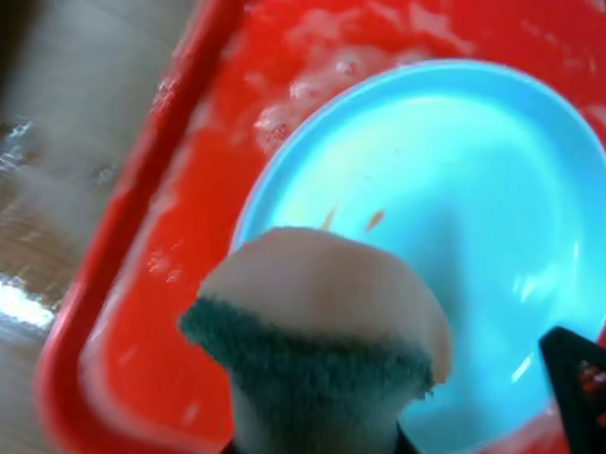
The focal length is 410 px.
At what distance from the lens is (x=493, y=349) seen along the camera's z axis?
21.1 cm

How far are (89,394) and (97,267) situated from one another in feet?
0.204

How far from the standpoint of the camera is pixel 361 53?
168 mm

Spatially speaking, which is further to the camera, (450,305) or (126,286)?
(450,305)

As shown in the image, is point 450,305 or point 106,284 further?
point 450,305

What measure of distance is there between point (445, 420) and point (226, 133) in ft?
0.603

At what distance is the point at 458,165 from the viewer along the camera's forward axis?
7.25 inches

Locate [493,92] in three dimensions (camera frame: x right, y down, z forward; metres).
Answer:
(0.083, -0.059, 0.174)

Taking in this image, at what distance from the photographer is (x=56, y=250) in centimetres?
17.1

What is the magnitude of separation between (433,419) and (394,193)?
12.5 cm

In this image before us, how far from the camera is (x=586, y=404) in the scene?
0.174m

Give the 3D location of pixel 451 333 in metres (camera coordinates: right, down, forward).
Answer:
(0.075, 0.054, 0.203)

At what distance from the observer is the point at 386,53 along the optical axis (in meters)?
0.170

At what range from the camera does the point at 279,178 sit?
0.562 feet

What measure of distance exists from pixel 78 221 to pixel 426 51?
16.0 centimetres

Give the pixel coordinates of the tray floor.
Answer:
(186, 252)

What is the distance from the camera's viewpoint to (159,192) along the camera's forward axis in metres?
0.167

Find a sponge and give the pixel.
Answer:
(318, 322)
